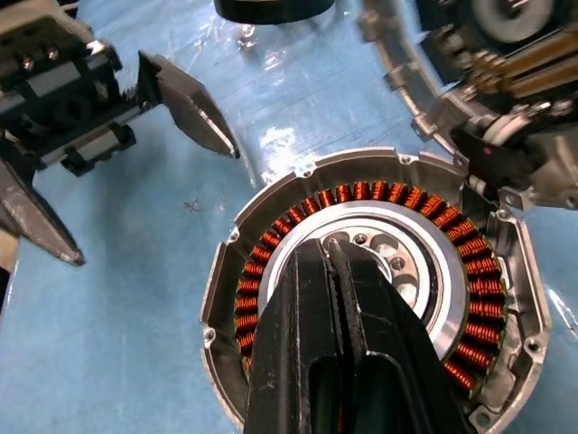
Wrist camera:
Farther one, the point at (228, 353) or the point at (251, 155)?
the point at (251, 155)
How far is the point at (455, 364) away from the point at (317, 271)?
4.6 centimeters
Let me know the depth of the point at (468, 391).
8.6 centimeters
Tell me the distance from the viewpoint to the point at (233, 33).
26.0 centimeters
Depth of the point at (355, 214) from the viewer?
11.6 centimeters
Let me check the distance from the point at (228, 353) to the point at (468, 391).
6.6 centimeters
